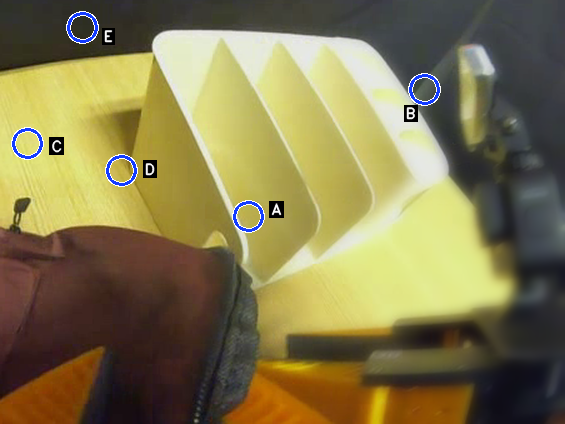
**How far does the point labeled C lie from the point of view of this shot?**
16.0 inches

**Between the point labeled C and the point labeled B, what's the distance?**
44.8 inches

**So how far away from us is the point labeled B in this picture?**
46.1 inches

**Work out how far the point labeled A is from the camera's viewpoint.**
17.3 inches

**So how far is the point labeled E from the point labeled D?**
9.3 inches

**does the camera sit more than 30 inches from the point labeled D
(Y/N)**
N

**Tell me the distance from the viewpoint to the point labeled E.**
17.2 inches

